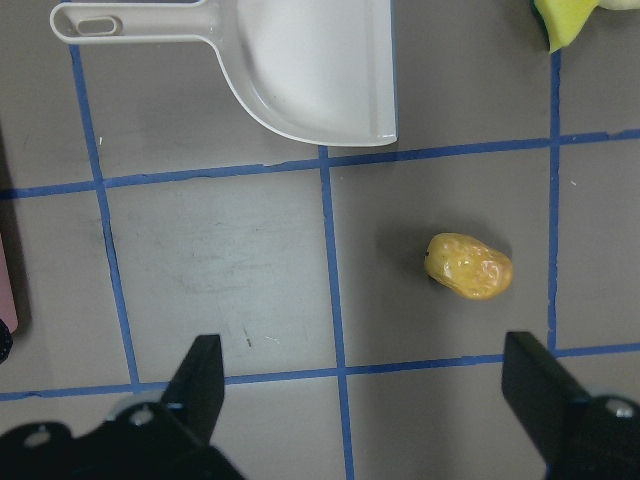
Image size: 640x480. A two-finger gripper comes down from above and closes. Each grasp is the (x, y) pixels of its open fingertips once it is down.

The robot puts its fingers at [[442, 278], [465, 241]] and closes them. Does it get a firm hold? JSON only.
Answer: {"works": false, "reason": "too_narrow"}

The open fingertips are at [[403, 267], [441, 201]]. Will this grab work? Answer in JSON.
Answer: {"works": false, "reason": "misses"}

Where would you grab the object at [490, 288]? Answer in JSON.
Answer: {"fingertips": [[444, 297], [484, 232]]}

